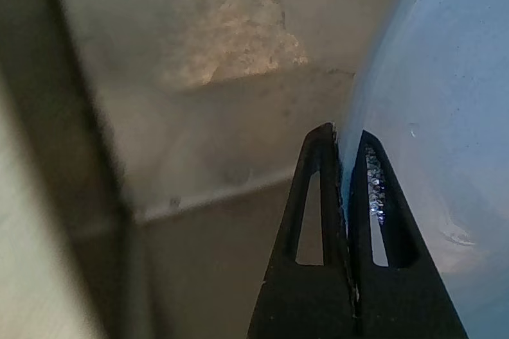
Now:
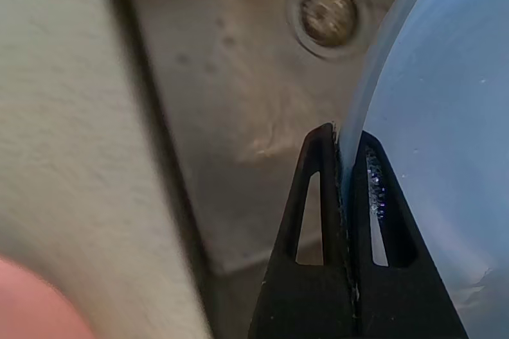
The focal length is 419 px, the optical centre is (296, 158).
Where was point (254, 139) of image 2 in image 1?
[196, 61]
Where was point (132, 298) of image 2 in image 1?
[3, 335]
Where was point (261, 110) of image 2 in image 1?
[208, 25]
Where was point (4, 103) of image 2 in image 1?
out of view
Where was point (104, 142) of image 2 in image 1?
out of view
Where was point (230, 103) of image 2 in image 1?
[167, 11]
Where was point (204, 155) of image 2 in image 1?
[129, 77]
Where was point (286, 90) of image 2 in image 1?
[244, 1]
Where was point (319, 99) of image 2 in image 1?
[285, 18]
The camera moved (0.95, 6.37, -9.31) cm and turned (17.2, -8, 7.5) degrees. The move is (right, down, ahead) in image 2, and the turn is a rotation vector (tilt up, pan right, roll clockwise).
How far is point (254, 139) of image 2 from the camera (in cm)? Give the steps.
Same point in image 1: (196, 61)
Lens distortion: small
Without the rotation = (196, 61) rotated by (-17.2, 8, -7.5) degrees = (255, 199)
Shift in y = 199 − 139 = 60 px
Pixels from centre = 199 − 158 = 41 px
Depth = (focal length × move down − pixels from centre × move ahead) / shift = (419 × 6.37 − 41 × (-9.31)) / 60 = (2669.03 − (-381.71)) / 60 = 3050.74 / 60 = 50.8 cm
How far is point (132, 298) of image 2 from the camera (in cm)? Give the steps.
Same point in image 1: (3, 335)
Lens distortion: small
Without the rotation = (3, 335) rotated by (-17.2, 8, -7.5) degrees = (70, 525)
Shift in y = 525 − 298 = 227 px
Pixels from centre = 525 − 158 = 367 px
Depth = (focal length × move down − pixels from centre × move ahead) / shift = (419 × 6.37 − 367 × (-9.31)) / 227 = (2669.03 − (-3416.77)) / 227 = 6085.8 / 227 = 26.8 cm
